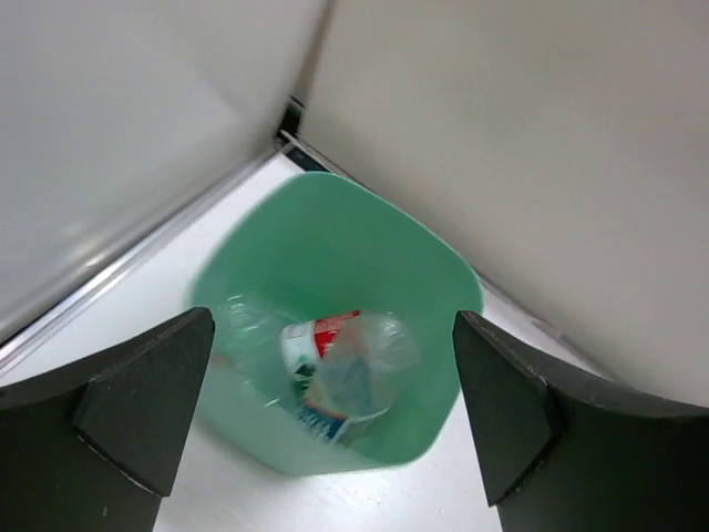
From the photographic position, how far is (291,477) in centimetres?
49.1

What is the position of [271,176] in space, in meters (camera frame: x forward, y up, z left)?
(0.697, 0.150, 0.119)

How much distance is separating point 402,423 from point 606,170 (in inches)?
15.70

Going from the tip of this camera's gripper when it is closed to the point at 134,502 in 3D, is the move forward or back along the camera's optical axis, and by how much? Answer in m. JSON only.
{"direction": "back", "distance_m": 0.051}

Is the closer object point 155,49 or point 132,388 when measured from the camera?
point 132,388

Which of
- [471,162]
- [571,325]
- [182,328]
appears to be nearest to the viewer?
[182,328]

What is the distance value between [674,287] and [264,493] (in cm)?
58.0

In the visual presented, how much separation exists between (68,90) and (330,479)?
18.32 inches

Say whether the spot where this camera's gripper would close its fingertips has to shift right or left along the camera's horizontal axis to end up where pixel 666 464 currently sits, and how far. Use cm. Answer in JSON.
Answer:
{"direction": "right", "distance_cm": 4.4}

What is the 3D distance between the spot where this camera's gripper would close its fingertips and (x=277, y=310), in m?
0.393

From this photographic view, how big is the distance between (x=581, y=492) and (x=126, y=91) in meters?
0.445

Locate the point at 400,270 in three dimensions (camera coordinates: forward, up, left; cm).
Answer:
(42.5, -0.1, -5.3)

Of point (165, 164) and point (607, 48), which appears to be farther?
point (165, 164)

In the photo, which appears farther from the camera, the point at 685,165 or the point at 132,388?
the point at 685,165

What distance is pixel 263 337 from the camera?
20.48 inches

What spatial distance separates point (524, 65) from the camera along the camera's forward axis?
49.5 centimetres

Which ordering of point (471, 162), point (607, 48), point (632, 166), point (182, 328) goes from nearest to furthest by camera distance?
point (182, 328) → point (607, 48) → point (632, 166) → point (471, 162)

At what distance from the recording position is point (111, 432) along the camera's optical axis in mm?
89

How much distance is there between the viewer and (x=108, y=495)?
0.088 metres

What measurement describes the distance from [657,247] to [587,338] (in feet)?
0.702

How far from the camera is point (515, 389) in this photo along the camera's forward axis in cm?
9.4

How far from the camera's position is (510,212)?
63.5 cm

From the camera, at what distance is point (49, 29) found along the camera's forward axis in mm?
291

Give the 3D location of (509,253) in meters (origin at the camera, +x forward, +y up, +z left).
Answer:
(0.685, 0.027, -0.257)

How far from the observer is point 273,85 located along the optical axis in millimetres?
619

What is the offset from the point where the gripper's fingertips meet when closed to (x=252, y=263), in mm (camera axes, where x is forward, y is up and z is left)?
(254, 23, 82)

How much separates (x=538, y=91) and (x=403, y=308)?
1.002ft
